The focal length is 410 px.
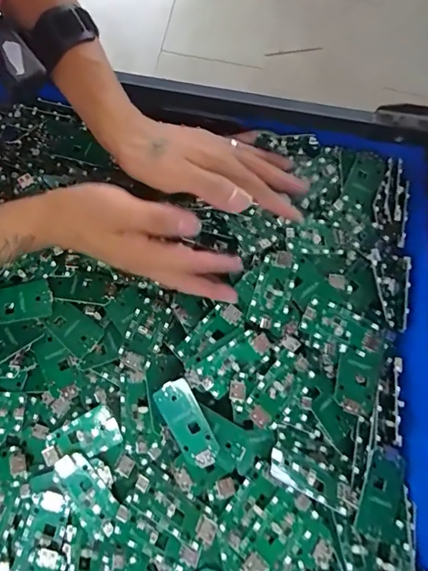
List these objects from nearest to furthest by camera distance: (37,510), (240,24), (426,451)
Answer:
1. (37,510)
2. (426,451)
3. (240,24)

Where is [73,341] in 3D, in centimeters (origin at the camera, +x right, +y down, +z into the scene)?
(-12.4, 4.5, 34.9)

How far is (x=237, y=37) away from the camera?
4.011 feet

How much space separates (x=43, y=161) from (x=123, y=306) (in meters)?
0.16

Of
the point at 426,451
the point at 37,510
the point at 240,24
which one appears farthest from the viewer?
the point at 240,24

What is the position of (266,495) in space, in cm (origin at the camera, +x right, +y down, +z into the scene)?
(3.2, 15.2, 35.9)

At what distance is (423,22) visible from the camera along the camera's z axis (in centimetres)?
124.2

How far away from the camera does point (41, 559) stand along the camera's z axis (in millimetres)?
328

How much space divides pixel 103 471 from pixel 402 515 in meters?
0.22

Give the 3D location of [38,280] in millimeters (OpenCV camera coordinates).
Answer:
(-159, -6, 350)

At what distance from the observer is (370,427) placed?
38.0cm

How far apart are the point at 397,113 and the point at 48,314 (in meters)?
0.35

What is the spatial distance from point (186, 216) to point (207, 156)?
0.05 m

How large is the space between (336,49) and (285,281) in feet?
3.80

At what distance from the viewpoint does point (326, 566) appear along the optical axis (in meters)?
0.35

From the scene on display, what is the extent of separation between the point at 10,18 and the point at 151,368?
0.31 meters

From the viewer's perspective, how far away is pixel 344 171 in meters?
0.40

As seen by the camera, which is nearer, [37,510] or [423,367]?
[37,510]

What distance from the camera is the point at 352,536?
1.182ft

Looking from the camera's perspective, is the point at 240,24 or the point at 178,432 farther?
the point at 240,24

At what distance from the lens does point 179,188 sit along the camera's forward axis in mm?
293

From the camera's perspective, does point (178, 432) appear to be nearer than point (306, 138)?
Yes

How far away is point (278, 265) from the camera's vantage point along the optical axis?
362 millimetres
